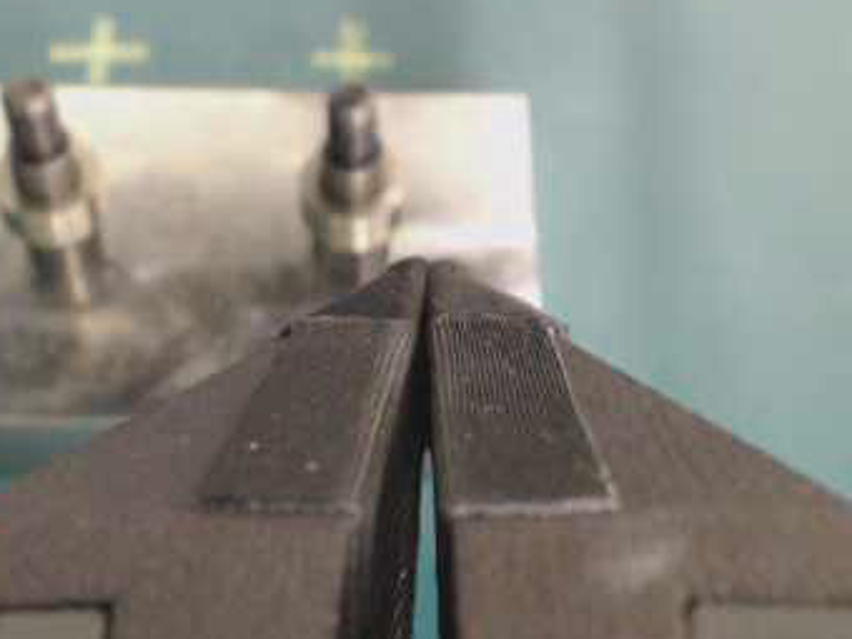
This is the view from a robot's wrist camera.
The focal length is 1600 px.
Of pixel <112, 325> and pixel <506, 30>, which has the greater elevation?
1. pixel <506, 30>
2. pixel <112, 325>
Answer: 2
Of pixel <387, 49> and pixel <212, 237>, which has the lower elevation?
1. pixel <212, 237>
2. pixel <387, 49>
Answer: 2
